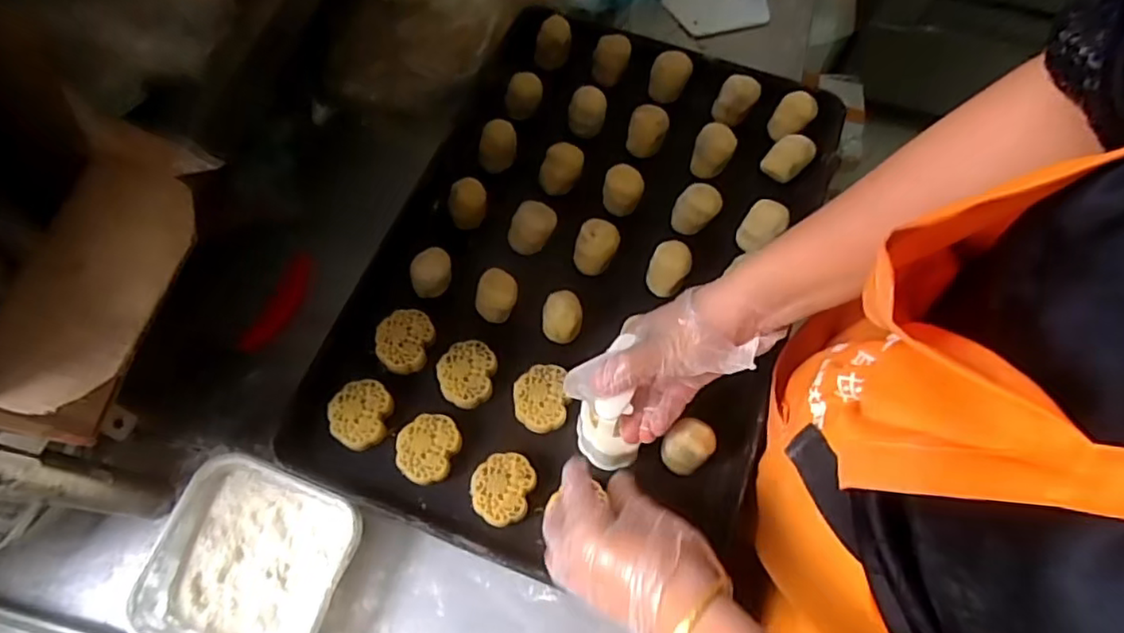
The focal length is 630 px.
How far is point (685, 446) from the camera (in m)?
0.527
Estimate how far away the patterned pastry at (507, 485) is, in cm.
55.3
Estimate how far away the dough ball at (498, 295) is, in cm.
60.9
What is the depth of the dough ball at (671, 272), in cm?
63.0
